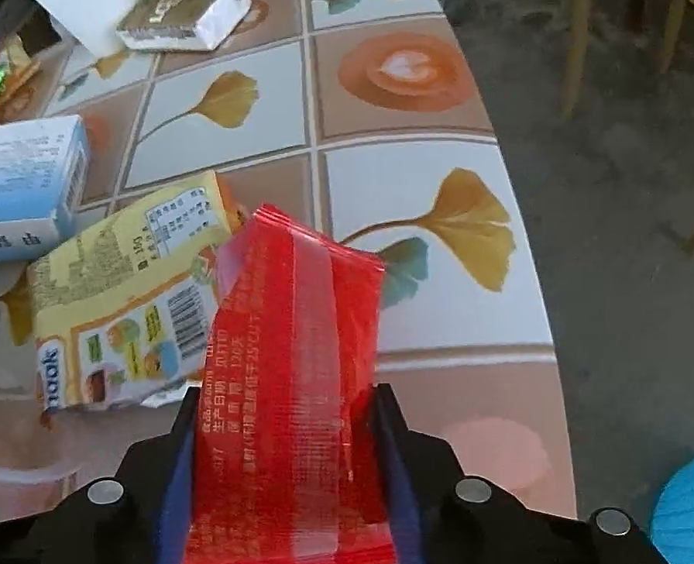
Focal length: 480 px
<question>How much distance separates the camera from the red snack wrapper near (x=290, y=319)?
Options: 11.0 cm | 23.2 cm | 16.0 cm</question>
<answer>11.0 cm</answer>
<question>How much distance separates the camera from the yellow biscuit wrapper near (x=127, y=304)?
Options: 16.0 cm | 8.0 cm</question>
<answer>16.0 cm</answer>
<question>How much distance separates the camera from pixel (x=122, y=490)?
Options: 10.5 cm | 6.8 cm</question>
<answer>6.8 cm</answer>
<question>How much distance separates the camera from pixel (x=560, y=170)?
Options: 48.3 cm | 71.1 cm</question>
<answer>71.1 cm</answer>
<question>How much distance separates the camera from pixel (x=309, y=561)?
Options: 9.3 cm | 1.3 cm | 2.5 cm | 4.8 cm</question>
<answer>9.3 cm</answer>
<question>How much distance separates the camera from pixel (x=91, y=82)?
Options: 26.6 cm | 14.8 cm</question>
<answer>26.6 cm</answer>
